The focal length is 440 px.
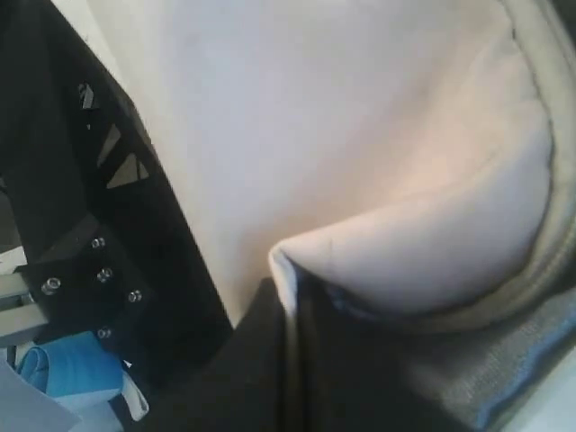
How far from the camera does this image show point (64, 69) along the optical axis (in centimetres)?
40.5

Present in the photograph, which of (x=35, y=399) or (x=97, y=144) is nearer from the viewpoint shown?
(x=35, y=399)

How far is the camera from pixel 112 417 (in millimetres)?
411

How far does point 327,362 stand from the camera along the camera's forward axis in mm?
79

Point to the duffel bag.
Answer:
[432, 244]

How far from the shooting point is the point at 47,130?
42.0 cm

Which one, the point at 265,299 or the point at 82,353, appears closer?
the point at 265,299

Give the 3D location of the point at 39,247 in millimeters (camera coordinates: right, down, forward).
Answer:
(-264, 53, 477)

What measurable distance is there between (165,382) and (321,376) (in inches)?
14.04

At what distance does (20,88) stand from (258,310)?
1.362 feet

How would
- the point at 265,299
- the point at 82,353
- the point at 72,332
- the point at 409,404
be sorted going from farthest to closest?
the point at 82,353, the point at 72,332, the point at 265,299, the point at 409,404

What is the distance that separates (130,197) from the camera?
47.7cm

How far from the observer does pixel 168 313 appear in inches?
13.57

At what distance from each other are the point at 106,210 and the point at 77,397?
0.176m

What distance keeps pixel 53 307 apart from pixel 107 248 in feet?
0.187

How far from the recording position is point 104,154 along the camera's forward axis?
1.571ft

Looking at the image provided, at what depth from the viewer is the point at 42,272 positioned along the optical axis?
277 mm

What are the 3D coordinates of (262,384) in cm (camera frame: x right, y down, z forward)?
(-0.4, 3.0, 7.1)
